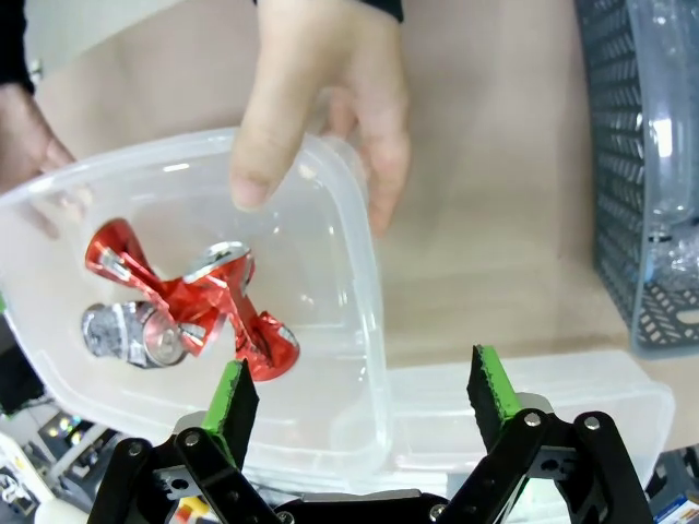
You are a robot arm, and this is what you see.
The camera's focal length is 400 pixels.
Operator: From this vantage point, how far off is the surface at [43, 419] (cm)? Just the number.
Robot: 198.1
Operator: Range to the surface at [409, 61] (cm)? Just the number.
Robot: 30.3
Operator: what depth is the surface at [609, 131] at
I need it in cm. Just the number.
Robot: 23.9
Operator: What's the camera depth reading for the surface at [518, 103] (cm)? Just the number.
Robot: 29.4
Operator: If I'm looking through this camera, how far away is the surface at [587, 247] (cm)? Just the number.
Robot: 32.3
